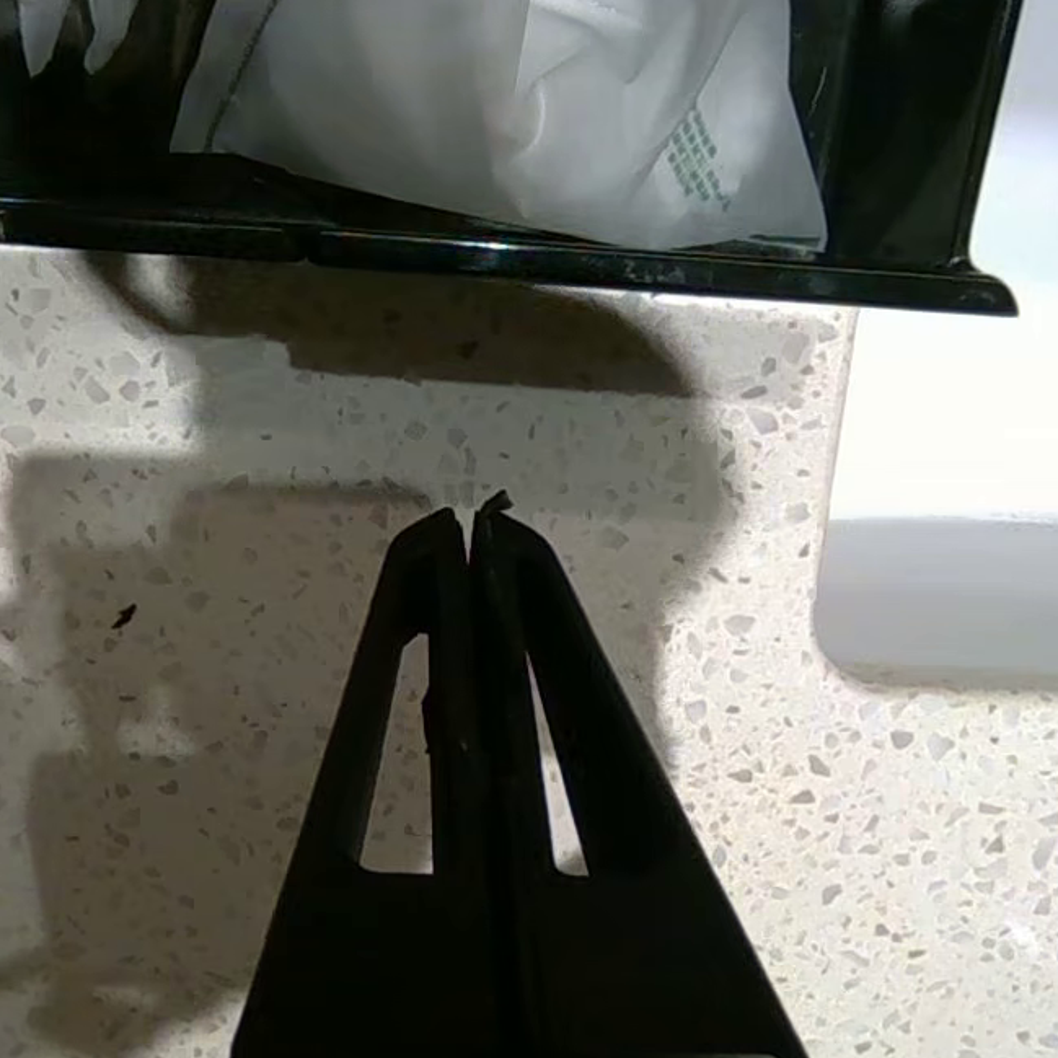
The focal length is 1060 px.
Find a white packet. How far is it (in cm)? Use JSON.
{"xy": [569, 116], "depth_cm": 13.4}
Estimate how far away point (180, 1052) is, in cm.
22.3
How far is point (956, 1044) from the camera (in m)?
0.219
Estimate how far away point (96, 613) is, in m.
0.196
